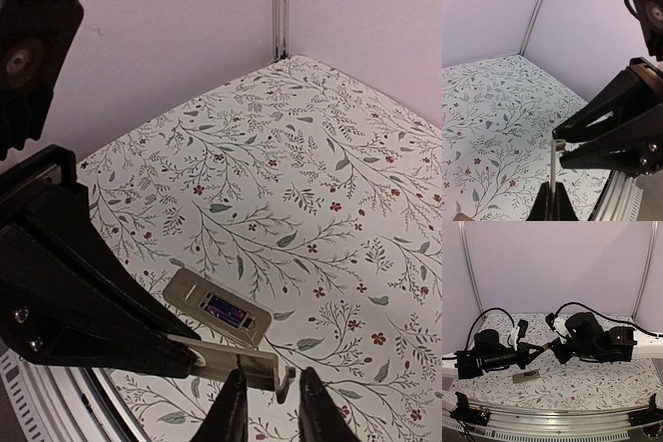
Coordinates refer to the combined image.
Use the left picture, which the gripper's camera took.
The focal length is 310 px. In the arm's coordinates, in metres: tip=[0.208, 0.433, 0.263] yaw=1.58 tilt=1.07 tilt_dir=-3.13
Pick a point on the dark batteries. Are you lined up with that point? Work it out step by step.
Dark batteries: pixel (226, 310)
Spot straight below the gripper: (272, 379)
Error right in the image ≈ -0.053 m
Error up in the image ≈ 0.107 m
Image right, in the arm's axes = (cos(yaw), sin(yaw)) = (cos(1.58), sin(1.58)) = (-0.009, 1.000)
Image up, in the arm's axes = (-sin(yaw), cos(yaw)) = (-1.000, -0.009)
Move = error right × image right + error up × image up = -0.053 × (-0.009, 1.000) + 0.107 × (-1.000, -0.009) = (-0.107, -0.054) m
Target = tip + move = (0.208, 0.433) + (-0.107, -0.054) = (0.101, 0.379) m
Length of the move = √((-0.107)² + (-0.054)²) = 0.120 m
Lined up (within 0.02 m)? 0.120 ≥ 0.02, so no
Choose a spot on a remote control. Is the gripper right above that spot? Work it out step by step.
Remote control: pixel (193, 292)
Spot straight below the gripper: (272, 379)
Error right in the image ≈ -0.093 m
Error up in the image ≈ 0.128 m
Image right, in the arm's axes = (cos(yaw), sin(yaw)) = (cos(1.58), sin(1.58)) = (-0.009, 1.000)
Image up, in the arm's axes = (-sin(yaw), cos(yaw)) = (-1.000, -0.009)
Move = error right × image right + error up × image up = -0.093 × (-0.009, 1.000) + 0.128 × (-1.000, -0.009) = (-0.127, -0.094) m
Target = tip + move = (0.208, 0.433) + (-0.127, -0.094) = (0.081, 0.339) m
Length of the move = √((-0.127)² + (-0.094)²) = 0.158 m
Lined up (within 0.02 m)? 0.158 ≥ 0.02, so no
